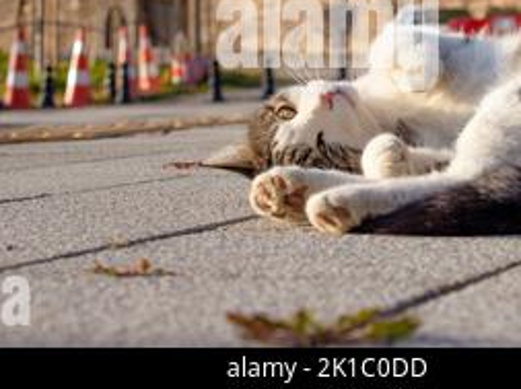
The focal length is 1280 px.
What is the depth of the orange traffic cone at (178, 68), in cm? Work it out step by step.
Edges: (178, 56), (178, 85)
Actual size ≈ 35.1 cm
Apparent size = 85 - 56 = 29 px
Depth = focal length · actual size / apparent size = 1280 · 35.1 / 29 = 1549.2 cm
